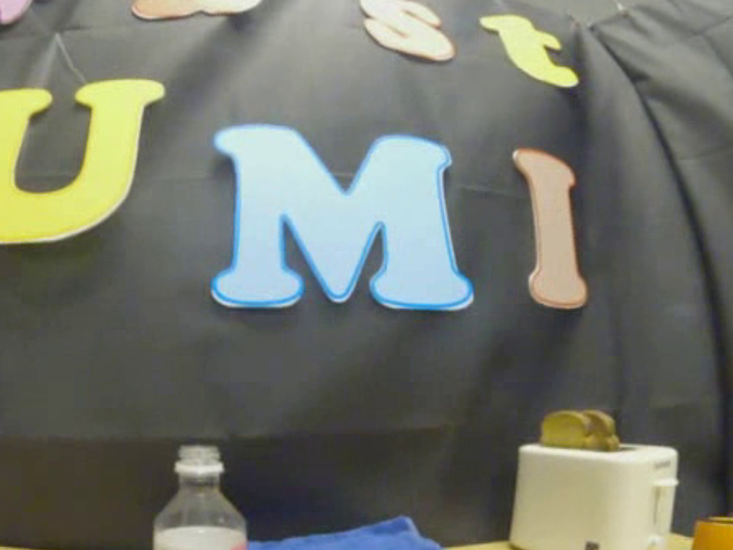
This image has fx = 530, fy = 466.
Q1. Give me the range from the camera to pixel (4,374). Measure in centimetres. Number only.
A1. 52.1

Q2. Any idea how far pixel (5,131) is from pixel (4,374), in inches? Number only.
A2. 16.8

